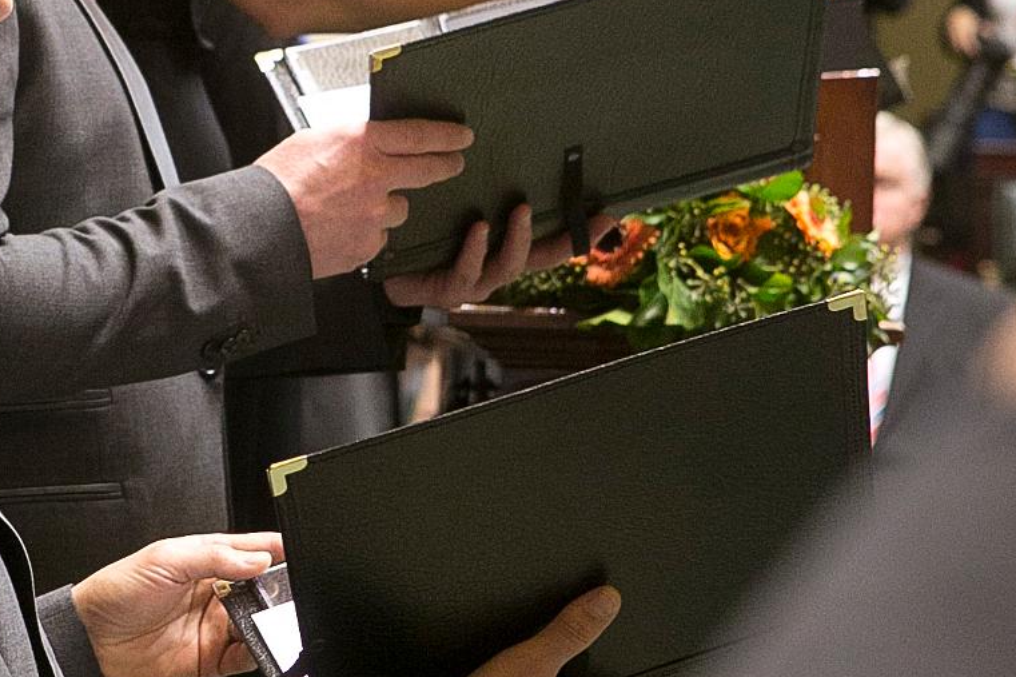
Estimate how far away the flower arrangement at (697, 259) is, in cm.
288.1
